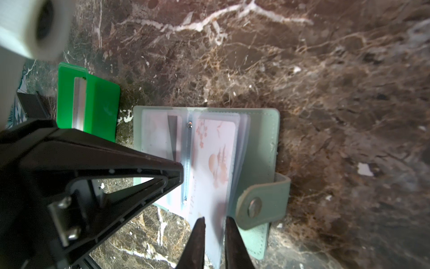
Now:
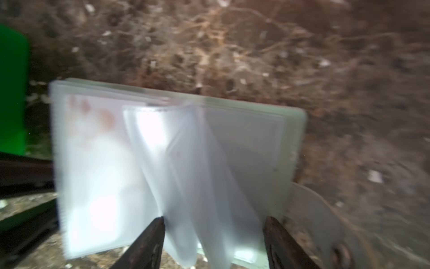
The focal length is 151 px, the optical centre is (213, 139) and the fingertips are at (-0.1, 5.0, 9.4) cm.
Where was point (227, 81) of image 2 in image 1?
[223, 95]
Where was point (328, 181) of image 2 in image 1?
[313, 173]
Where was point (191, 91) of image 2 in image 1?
[201, 105]
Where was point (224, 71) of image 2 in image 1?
[221, 88]
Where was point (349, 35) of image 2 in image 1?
[315, 44]
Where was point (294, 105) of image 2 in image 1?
[274, 107]
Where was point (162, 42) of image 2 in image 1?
[184, 75]
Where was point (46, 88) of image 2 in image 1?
[126, 113]
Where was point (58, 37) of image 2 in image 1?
[133, 83]
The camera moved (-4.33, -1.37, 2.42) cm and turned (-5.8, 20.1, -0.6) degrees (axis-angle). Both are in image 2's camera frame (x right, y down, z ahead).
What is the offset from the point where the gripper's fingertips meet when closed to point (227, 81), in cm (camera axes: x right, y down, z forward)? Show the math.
Match in image 1: (223, 95)
Lens distortion: small
With the camera's turn undone = (223, 95) rotated by (5.8, -20.1, 0.6) degrees = (169, 75)
Shift in x = 169 - 227 = -58 px
Pixels from centre = 169 - 213 = -44 px
Depth = (focal length × move right - pixels from centre × move ahead) / shift = (151 × (-4.33) - (-44) × 2.42) / (-58) = (-653.83 - (-106.48)) / (-58) = -547.35 / (-58) = 9.4 cm
Right of the camera ≈ 0.9 cm
Down from the camera ≈ -3.4 cm
From the fingertips = (right, down, depth) - fingertips = (0.9, -3.4, 9.4) - (-0.1, 5.0, 9.4) = (1.0, -8.4, 0.0) cm
If I closed now, would that point be between the fingertips? no
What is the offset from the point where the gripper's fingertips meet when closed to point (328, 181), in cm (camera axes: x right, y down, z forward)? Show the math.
Match in image 1: (313, 173)
Lens distortion: small
With the camera's turn undone = (313, 173) rotated by (5.8, -20.1, 0.6) degrees = (248, 154)
Shift in x = 248 - 328 = -80 px
Pixels from centre = 248 - 213 = 35 px
Depth = (focal length × move right - pixels from centre × move ahead) / shift = (151 × (-4.33) - 35 × 2.42) / (-80) = (-653.83 - 84.7) / (-80) = -738.53 / (-80) = 9.2 cm
Right of the camera ≈ 7.1 cm
Down from the camera ≈ 2.4 cm
From the fingertips = (right, down, depth) - fingertips = (7.1, 2.4, 9.2) - (-0.1, 5.0, 9.4) = (7.2, -2.6, -0.2) cm
If I closed now, would that point be between the fingertips? no
